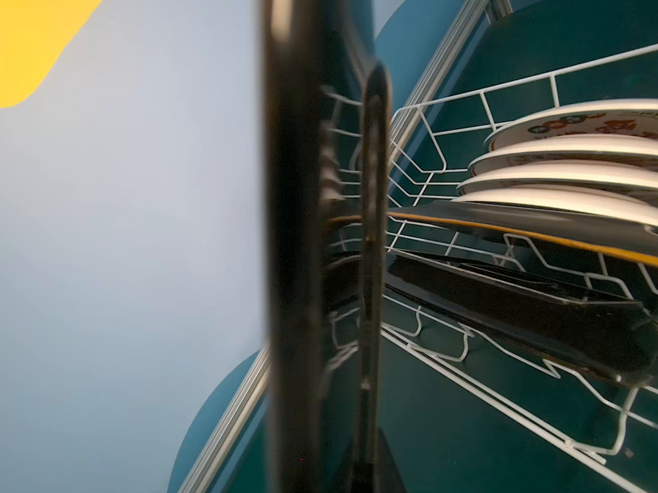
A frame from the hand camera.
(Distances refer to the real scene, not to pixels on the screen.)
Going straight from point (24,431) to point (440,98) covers 85.1 centimetres.
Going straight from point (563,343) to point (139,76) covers 50.2 centimetres.
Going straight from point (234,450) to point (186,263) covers 32.9 centimetres.
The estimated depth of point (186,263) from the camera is 47.1 centimetres.
